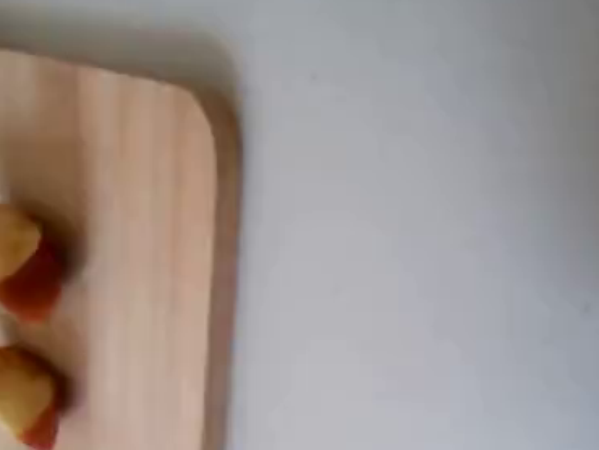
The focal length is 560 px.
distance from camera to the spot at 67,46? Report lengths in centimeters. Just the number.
15.4
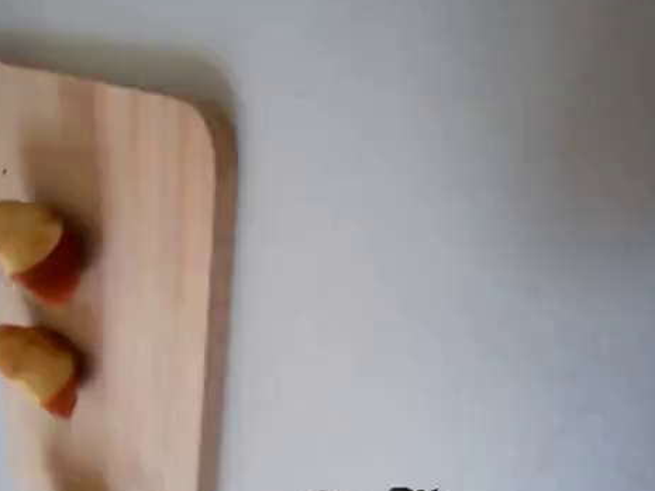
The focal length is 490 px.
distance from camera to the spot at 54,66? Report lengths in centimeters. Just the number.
15.6
